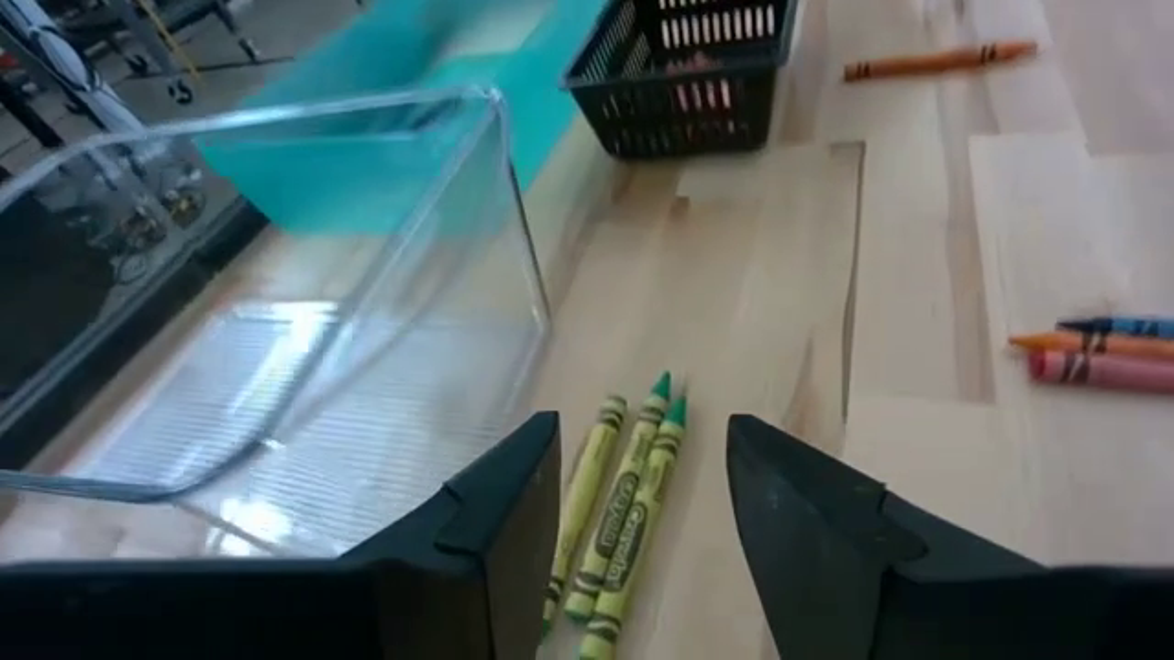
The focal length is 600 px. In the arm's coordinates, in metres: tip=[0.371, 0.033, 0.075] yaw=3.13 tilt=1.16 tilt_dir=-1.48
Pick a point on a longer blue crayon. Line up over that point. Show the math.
Longer blue crayon: pixel (1140, 327)
Going straight down, the gripper lands at: (696, 611)
Offset right in the picture ≈ 0.149 m
Offset up in the picture ≈ 0.069 m
Picture right, in the arm's axes = (cos(yaw), sin(yaw)) = (cos(3.13), sin(3.13)) = (-1.000, 0.012)
Picture up, in the arm's axes = (-sin(yaw), cos(yaw)) = (-0.012, -1.000)
Move = offset right * picture right + offset up * picture up = 0.149 * (-1.000, 0.012) + 0.069 * (-0.012, -1.000) = (-0.150, -0.067) m
Target = tip + move = (0.371, 0.033) + (-0.150, -0.067) = (0.221, -0.034) m
Distance to move = sqrt((-0.150)^2 + (-0.067)^2) = 0.164 m
Lined up before the move (within 0.02 m)? 0.164 >= 0.02, so no
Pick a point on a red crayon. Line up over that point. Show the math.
Red crayon: pixel (1110, 373)
Going straight down, the gripper lands at: (696, 611)
Offset right in the picture ≈ 0.133 m
Offset up in the picture ≈ 0.055 m
Picture right, in the arm's axes = (cos(yaw), sin(yaw)) = (cos(3.13), sin(3.13)) = (-1.000, 0.012)
Picture up, in the arm's axes = (-sin(yaw), cos(yaw)) = (-0.012, -1.000)
Move = offset right * picture right + offset up * picture up = 0.133 * (-1.000, 0.012) + 0.055 * (-0.012, -1.000) = (-0.134, -0.053) m
Target = tip + move = (0.371, 0.033) + (-0.134, -0.053) = (0.237, -0.020) m
Distance to move = sqrt((-0.134)^2 + (-0.053)^2) = 0.144 m
Lined up before the move (within 0.02 m)? 0.144 >= 0.02, so no
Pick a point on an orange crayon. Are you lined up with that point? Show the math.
Orange crayon: pixel (1000, 52)
Going straight down, the gripper lands at: (696, 611)
Offset right in the picture ≈ 0.195 m
Offset up in the picture ≈ 0.259 m
Picture right, in the arm's axes = (cos(yaw), sin(yaw)) = (cos(3.13), sin(3.13)) = (-1.000, 0.012)
Picture up, in the arm's axes = (-sin(yaw), cos(yaw)) = (-0.012, -1.000)
Move = offset right * picture right + offset up * picture up = 0.195 * (-1.000, 0.012) + 0.259 * (-0.012, -1.000) = (-0.198, -0.257) m
Target = tip + move = (0.371, 0.033) + (-0.198, -0.257) = (0.173, -0.224) m
Distance to move = sqrt((-0.198)^2 + (-0.257)^2) = 0.324 m
Lined up (within 0.02 m)? 0.324 >= 0.02, so no
